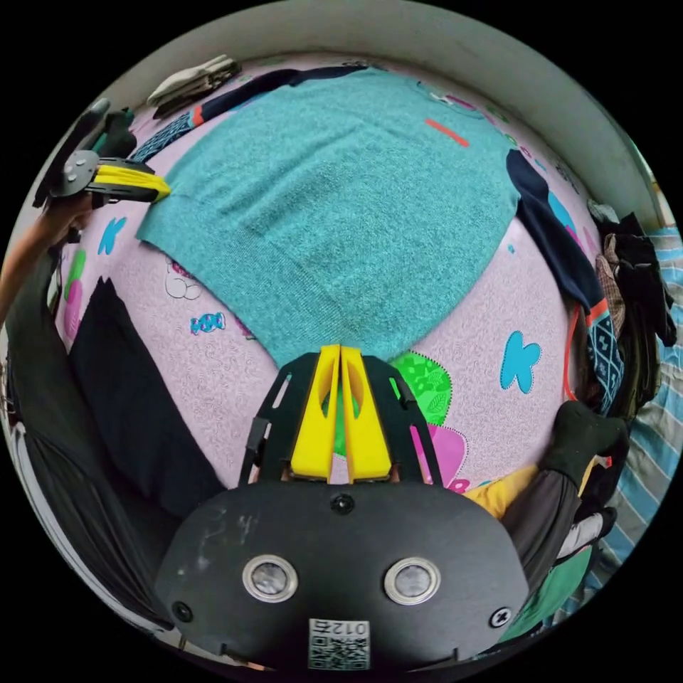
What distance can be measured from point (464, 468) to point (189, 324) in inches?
15.86

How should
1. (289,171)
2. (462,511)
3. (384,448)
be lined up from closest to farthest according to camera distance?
(462,511), (384,448), (289,171)

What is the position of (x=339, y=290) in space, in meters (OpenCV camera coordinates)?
(-0.004, -0.060, 0.206)

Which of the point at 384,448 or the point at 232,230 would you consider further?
the point at 232,230

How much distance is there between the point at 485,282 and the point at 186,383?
402 millimetres

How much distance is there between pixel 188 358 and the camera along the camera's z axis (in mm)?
201

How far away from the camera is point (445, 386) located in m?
0.216

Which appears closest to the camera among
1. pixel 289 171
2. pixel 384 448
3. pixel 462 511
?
pixel 462 511

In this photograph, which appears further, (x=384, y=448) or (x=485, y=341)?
(x=485, y=341)

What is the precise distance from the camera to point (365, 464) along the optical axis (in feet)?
0.197

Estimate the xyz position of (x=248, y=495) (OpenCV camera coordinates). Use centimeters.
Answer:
(-2.6, 4.1, 4.3)

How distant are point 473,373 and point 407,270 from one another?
14.9 centimetres

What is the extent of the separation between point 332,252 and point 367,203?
0.081m

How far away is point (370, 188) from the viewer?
0.205 meters

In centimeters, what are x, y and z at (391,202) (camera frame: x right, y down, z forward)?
(6.0, -18.0, 20.7)

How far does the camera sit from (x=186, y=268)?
7.69 inches

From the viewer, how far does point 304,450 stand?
0.063m

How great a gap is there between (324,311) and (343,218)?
0.368 ft

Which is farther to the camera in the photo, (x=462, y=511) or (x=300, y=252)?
(x=300, y=252)

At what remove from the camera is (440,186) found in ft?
0.686

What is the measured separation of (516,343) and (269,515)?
1.057ft

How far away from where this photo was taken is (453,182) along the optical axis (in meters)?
0.210

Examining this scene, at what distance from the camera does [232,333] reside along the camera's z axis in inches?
8.12
